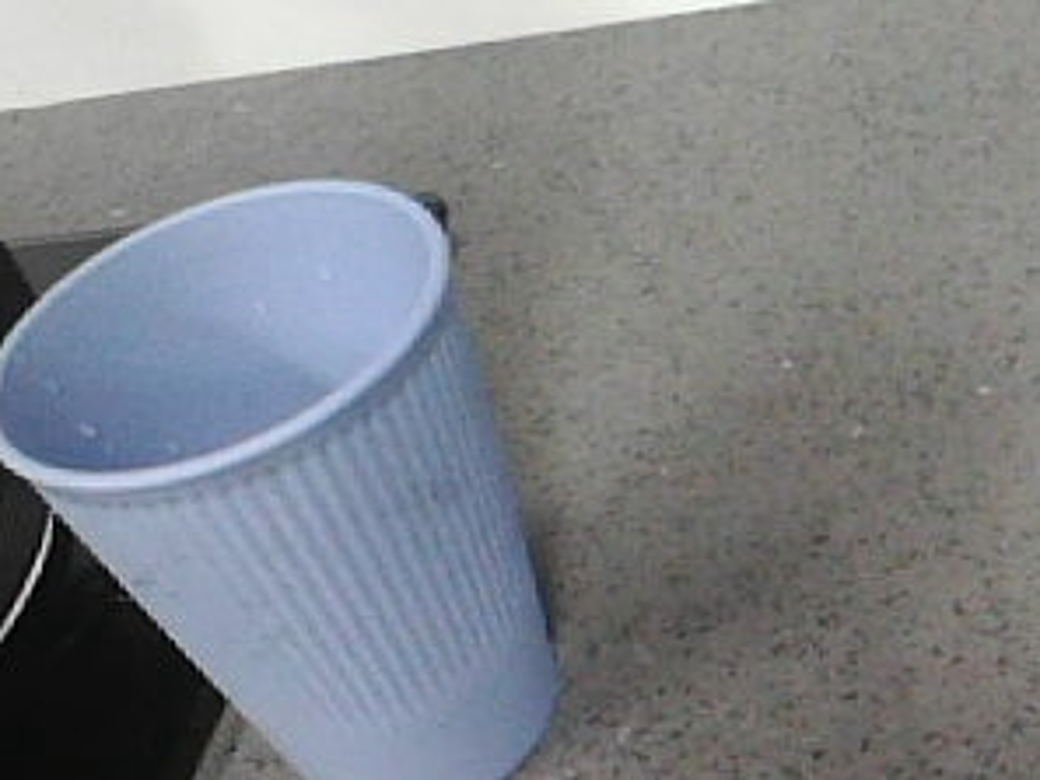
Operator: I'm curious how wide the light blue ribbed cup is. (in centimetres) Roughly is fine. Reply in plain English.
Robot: The span of the light blue ribbed cup from edge to edge is 7 centimeters.
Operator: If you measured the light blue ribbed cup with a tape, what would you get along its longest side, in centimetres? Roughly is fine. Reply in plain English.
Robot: The length of the light blue ribbed cup is about 12 centimeters.
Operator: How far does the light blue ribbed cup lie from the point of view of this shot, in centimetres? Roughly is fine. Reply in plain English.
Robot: In camera coordinates, the light blue ribbed cup has a depth of 33 centimeters.
